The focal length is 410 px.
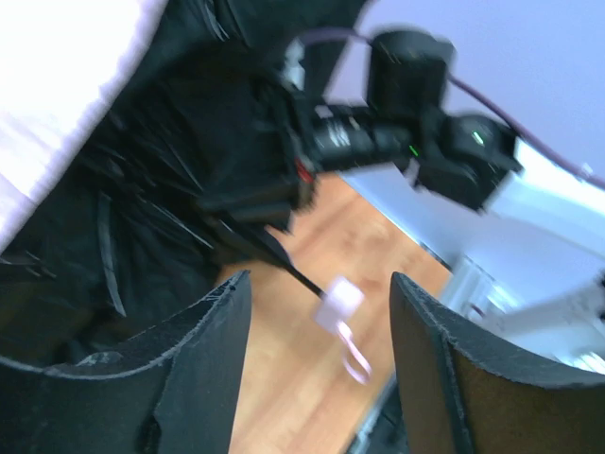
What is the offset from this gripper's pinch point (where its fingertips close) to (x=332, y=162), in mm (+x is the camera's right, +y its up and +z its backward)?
(20, 76, -210)

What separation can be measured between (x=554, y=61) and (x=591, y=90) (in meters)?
0.066

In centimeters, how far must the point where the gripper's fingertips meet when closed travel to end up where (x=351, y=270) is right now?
61.5

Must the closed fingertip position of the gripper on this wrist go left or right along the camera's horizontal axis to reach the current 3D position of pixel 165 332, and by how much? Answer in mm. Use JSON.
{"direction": "left", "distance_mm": 36}

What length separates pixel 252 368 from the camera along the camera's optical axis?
59.8cm

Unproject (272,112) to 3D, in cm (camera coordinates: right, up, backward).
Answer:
(-2.6, 10.0, -35.9)

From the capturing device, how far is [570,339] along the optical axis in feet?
1.443

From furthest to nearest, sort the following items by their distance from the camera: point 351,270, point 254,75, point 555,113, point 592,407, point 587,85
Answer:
1. point 351,270
2. point 555,113
3. point 587,85
4. point 254,75
5. point 592,407

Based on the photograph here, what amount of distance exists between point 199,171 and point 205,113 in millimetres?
57

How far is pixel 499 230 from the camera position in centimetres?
79.0

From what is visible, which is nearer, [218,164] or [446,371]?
[446,371]

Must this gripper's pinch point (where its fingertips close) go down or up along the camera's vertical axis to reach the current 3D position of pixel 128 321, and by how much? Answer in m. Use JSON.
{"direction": "down", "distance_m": 0.078}

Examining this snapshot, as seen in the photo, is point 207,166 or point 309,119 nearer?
point 309,119

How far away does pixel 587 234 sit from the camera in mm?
344

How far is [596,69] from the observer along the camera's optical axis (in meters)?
0.546

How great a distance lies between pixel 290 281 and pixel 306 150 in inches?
15.49

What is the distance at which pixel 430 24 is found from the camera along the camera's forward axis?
25.83 inches

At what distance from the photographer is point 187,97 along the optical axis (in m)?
0.360

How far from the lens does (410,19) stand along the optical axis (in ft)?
2.206

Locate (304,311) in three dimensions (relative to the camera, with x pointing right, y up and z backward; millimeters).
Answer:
(4, -140, -676)

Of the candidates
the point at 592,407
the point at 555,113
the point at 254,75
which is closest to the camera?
the point at 592,407

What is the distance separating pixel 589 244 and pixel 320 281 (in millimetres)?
440

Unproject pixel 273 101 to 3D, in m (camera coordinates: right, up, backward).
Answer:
(-0.025, 0.110, -0.360)

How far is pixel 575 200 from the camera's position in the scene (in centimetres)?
33.2

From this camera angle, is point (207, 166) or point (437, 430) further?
point (207, 166)

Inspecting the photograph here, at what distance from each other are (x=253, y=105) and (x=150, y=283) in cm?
22.1

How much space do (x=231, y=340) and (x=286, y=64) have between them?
0.326 metres
